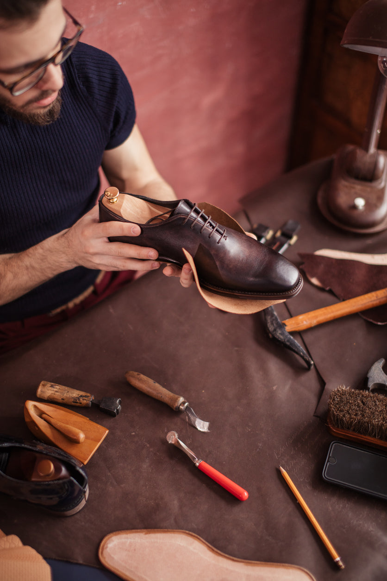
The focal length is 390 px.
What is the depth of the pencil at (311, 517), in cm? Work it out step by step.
Edges: (280, 466), (342, 568)
Real span across the view ≈ 21.9 cm
Apparent span = √((342 - 280)² + (568 - 466)²) = 119 px
Depth = focal length × real span / apparent span = 390 × 21.9 / 119 = 71.8 cm
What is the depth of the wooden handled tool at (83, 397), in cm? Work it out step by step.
Edges: (37, 388), (120, 408)
Real span across the view ≈ 19.1 cm
Apparent span = √((120 - 37)² + (408 - 388)²) = 85 px
Depth = focal length × real span / apparent span = 390 × 19.1 / 85 = 87.6 cm
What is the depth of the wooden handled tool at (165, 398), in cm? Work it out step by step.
Edges: (128, 371), (209, 426)
Real span across the view ≈ 21.4 cm
Apparent span = √((209 - 128)² + (426 - 371)²) = 98 px
Depth = focal length × real span / apparent span = 390 × 21.4 / 98 = 85.2 cm
